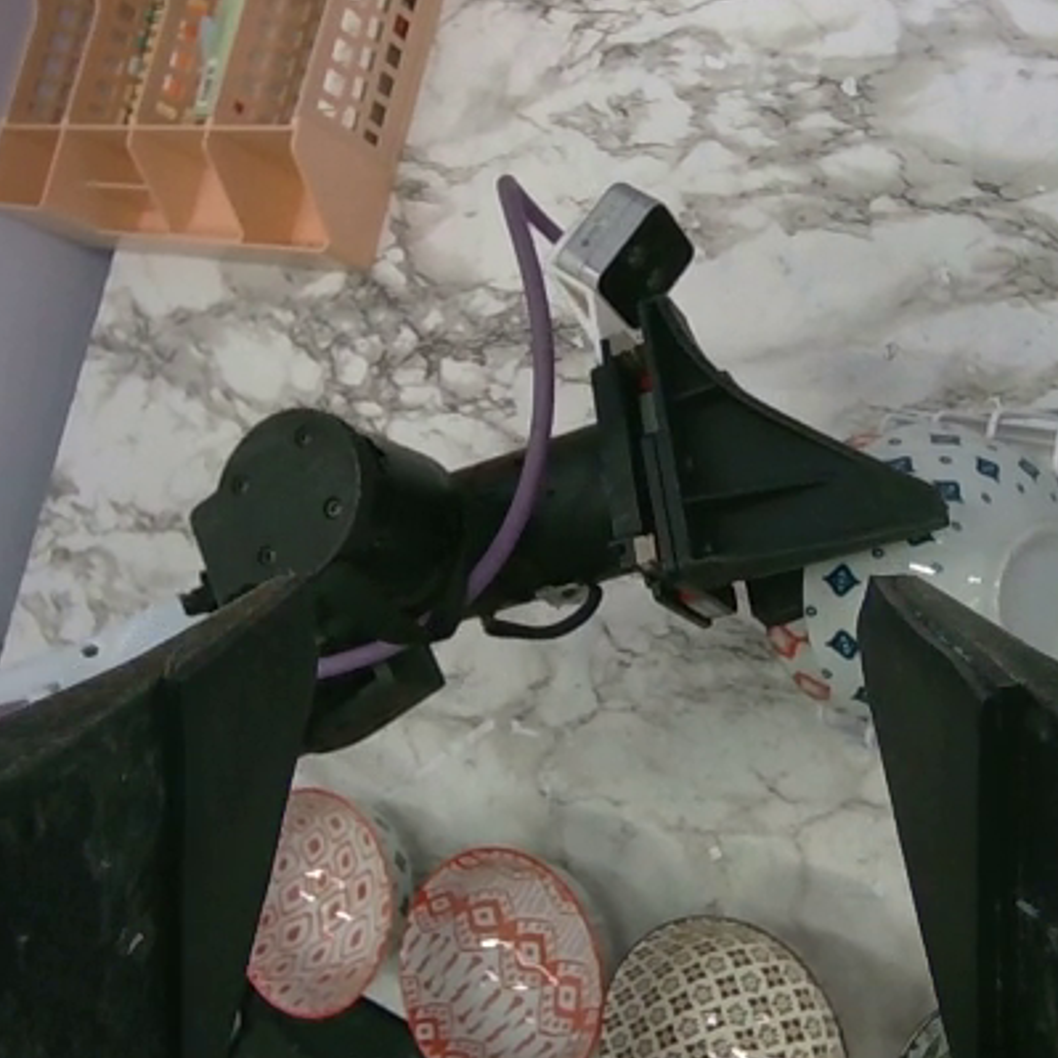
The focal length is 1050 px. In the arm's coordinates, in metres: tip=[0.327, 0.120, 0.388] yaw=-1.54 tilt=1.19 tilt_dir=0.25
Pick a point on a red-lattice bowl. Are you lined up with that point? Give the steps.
Red-lattice bowl: at (505, 974)
Spot straight below the gripper: (1000, 681)
Offset right in the picture ≈ -0.226 m
Offset up in the picture ≈ -0.130 m
Picture right, in the arm's axes = (cos(yaw), sin(yaw)) = (cos(-1.54), sin(-1.54)) = (0.031, -1.000)
Picture up, in the arm's axes = (-sin(yaw), cos(yaw)) = (1.000, 0.031)
Move = offset right × picture right + offset up × picture up = -0.226 × (0.031, -1.000) + (-0.130) × (1.000, 0.031) = (-0.137, 0.222) m
Target = tip + move = (0.327, 0.120) + (-0.137, 0.222) = (0.190, 0.342) m
Distance to move = √((-0.137)² + 0.222²) = 0.261 m
Lined up (within 0.02 m)? 0.261 ≥ 0.02, so no
